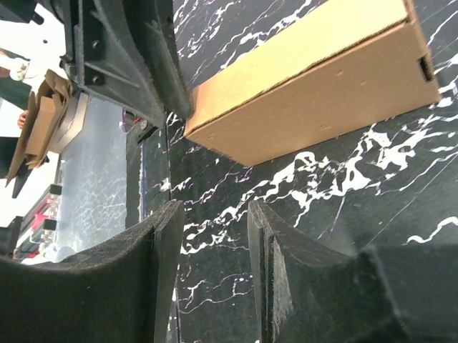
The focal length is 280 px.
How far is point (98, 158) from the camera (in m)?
0.67
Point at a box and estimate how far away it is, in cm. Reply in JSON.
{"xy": [348, 68], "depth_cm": 17.1}
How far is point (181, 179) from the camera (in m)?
0.40
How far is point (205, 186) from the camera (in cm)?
35.8
